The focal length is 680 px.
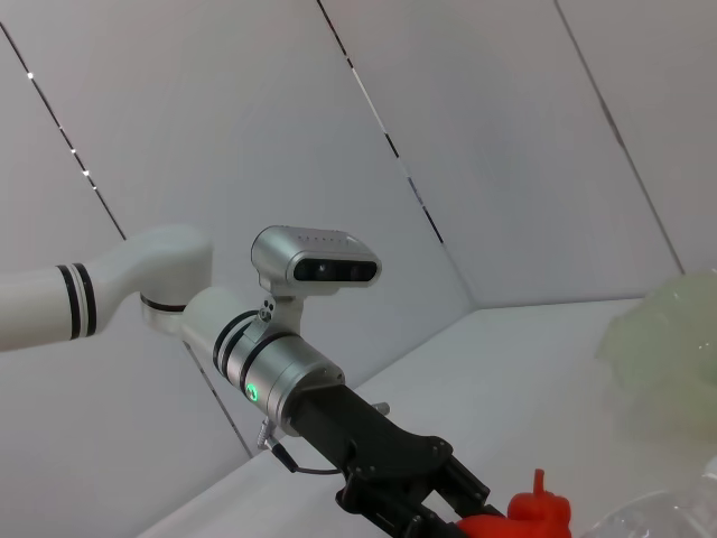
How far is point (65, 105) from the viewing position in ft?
2.75

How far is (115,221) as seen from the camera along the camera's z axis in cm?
85.9

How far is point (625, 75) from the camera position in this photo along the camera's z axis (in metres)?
0.62

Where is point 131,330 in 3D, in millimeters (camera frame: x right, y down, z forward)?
(-296, 75, 861)

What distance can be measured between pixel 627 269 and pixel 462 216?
0.879 ft

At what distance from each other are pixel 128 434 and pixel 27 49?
1.587 feet

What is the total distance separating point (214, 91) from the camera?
0.91 metres

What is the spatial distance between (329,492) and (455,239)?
450 mm

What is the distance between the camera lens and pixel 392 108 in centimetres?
95.5

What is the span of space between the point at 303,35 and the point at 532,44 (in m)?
0.38

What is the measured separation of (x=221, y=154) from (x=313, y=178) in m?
0.13

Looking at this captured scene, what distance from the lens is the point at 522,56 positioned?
2.323ft

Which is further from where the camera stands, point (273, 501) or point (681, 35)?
point (273, 501)

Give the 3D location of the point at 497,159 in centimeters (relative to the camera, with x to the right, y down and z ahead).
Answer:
(16.0, -13.5, 82.4)

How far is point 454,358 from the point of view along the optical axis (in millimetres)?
878

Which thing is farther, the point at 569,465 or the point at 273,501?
the point at 273,501

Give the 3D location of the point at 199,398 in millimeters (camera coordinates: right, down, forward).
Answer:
(-217, 167, 891)

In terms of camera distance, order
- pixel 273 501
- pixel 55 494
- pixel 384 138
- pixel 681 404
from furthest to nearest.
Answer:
pixel 384 138 → pixel 55 494 → pixel 273 501 → pixel 681 404

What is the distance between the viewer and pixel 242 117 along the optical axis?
91.9 cm

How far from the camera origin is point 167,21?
882 mm

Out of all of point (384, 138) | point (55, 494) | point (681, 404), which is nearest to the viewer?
point (681, 404)

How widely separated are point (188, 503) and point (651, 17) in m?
0.74

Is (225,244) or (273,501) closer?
(273,501)
